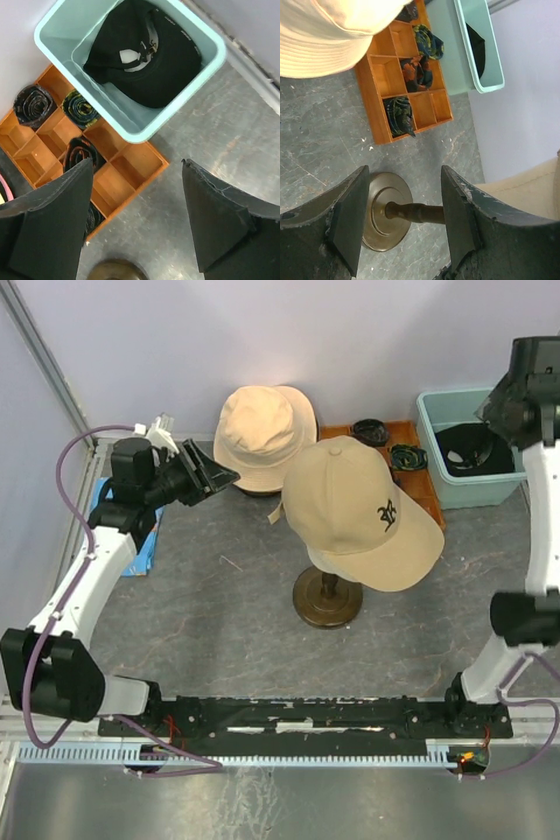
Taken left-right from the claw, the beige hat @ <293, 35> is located 121 mm left.
